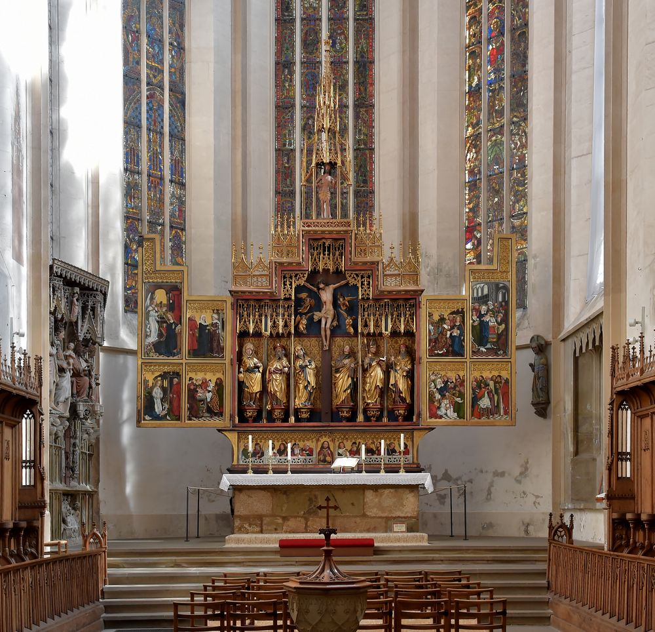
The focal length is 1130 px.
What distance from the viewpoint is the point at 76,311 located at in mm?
19578

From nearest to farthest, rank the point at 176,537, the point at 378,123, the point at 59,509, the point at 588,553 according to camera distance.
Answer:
the point at 588,553 → the point at 59,509 → the point at 176,537 → the point at 378,123

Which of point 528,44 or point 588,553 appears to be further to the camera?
point 528,44

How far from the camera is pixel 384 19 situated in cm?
2689

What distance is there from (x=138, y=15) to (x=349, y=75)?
203 inches

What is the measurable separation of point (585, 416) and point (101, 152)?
37.7 ft

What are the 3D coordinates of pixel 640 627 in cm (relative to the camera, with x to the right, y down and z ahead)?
(310, 307, 1121)

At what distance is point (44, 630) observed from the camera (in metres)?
12.3

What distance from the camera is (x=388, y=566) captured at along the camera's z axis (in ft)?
56.1

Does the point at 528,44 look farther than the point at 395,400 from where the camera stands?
Yes

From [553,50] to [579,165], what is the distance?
2824mm

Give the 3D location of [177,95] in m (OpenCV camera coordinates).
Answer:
(-3.48, -5.11, 26.28)

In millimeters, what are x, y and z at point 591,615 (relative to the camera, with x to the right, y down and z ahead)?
(3064, 3466, 13148)

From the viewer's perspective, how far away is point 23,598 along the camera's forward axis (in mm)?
11781

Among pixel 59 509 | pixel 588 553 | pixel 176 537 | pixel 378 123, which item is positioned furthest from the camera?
pixel 378 123

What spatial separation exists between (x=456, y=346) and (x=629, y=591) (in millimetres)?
8469

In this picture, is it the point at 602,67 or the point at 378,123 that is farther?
the point at 378,123

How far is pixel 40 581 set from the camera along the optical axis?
41.2 feet

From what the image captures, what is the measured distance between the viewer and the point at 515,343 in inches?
772

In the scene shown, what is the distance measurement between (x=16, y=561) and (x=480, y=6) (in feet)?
56.3

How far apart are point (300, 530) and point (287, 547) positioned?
1.62 metres

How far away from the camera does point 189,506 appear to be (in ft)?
79.0

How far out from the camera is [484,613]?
11312 mm
